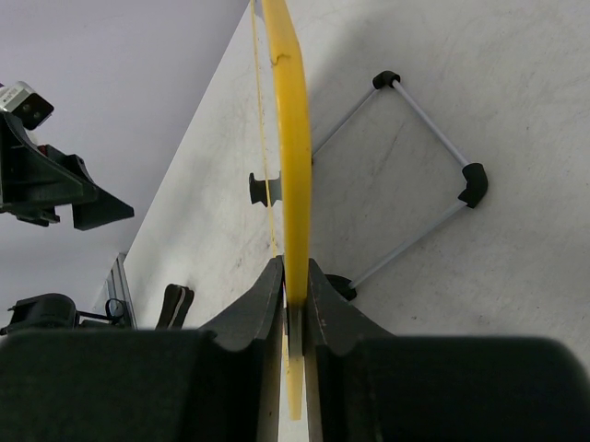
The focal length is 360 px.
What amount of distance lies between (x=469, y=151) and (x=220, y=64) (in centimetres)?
65.4

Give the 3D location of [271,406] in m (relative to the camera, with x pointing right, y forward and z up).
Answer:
(-0.005, 0.066, -0.034)

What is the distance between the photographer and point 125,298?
0.665 m

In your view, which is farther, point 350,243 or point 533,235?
point 350,243

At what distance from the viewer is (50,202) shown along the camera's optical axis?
1.177ft

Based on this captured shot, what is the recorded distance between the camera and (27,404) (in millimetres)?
29

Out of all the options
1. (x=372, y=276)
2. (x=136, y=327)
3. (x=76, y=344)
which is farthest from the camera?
(x=136, y=327)

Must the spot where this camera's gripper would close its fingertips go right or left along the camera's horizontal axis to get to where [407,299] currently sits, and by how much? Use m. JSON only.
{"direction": "right", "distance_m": 0.067}

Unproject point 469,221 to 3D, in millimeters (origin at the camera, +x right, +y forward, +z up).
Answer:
(96, 198, 2)

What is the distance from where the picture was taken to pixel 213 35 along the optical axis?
2.555 ft

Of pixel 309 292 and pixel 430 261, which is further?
pixel 430 261

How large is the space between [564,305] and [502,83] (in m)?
0.133

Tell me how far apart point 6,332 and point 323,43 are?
0.537 metres

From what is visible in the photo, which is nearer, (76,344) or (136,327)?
(76,344)

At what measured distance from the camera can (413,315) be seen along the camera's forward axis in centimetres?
20.5

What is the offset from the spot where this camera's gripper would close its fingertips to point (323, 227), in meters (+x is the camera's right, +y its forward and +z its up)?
(0.024, 0.146, 0.016)

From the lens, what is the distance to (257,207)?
399 millimetres

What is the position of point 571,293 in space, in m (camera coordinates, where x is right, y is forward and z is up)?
(0.117, 0.151, -0.029)

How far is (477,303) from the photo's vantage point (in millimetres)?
180

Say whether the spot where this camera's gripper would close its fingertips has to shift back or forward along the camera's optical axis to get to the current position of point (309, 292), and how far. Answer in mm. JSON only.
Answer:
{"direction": "back", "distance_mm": 46}

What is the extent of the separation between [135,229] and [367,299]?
0.724m

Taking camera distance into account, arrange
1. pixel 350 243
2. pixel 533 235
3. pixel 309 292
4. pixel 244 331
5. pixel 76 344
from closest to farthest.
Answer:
pixel 76 344, pixel 244 331, pixel 309 292, pixel 533 235, pixel 350 243

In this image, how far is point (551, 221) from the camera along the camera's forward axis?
0.166 meters

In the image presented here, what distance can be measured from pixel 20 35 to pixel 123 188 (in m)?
0.315

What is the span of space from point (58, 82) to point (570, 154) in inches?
31.60

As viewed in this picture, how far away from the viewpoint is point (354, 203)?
10.86 inches

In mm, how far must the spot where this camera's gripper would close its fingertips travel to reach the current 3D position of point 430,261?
99
